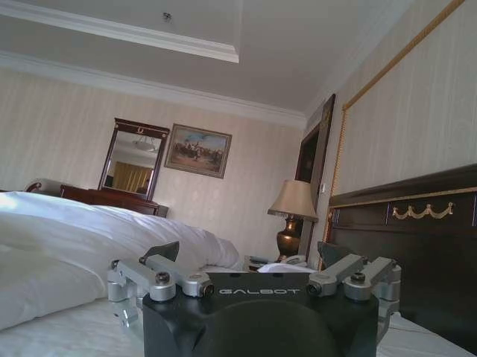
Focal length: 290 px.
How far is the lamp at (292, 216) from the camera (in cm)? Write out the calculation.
Real span ~ 56.3 cm
Edge pixels: (285, 180), (298, 246)
Span in pixels = sqrt((298 - 285)**2 + (246 - 180)**2) = 67 px
Depth = focal length * real span / span in pixels = 290 * 56.3 / 67 = 243.7 cm
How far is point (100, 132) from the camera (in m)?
3.837
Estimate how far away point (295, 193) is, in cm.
243.8
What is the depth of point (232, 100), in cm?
391.9
